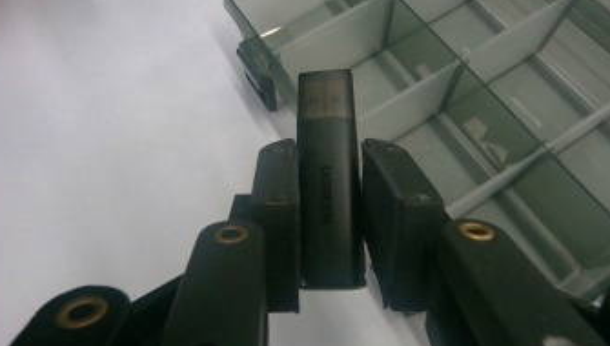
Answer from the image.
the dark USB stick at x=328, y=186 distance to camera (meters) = 0.10
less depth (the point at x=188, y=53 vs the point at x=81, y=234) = point at x=81, y=234
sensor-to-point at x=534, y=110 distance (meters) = 0.20
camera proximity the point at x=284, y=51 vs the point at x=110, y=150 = point at x=284, y=51
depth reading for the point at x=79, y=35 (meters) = 0.24
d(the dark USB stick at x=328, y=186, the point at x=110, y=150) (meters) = 0.16
